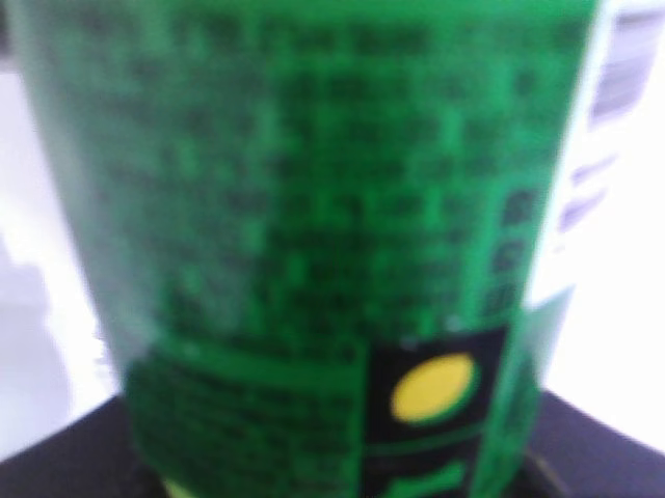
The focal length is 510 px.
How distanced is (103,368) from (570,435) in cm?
18.4

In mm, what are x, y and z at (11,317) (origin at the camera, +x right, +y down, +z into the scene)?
(-97, 26, 154)

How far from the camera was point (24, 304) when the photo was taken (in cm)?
15.9

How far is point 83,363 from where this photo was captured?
0.19 m

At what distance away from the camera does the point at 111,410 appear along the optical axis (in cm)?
7.5

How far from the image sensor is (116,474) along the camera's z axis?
0.206 ft

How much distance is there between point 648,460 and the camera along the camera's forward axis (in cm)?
6.3

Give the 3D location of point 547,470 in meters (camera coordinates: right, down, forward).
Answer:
(0.026, 0.030, 0.064)

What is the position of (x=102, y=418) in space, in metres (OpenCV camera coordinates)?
(-0.033, 0.027, 0.072)

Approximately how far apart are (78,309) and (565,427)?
17.0 cm

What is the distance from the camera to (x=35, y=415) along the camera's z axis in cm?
16.5

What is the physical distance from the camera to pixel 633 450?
0.214ft

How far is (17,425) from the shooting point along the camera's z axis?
15.7cm

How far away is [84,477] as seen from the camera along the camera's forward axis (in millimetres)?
62
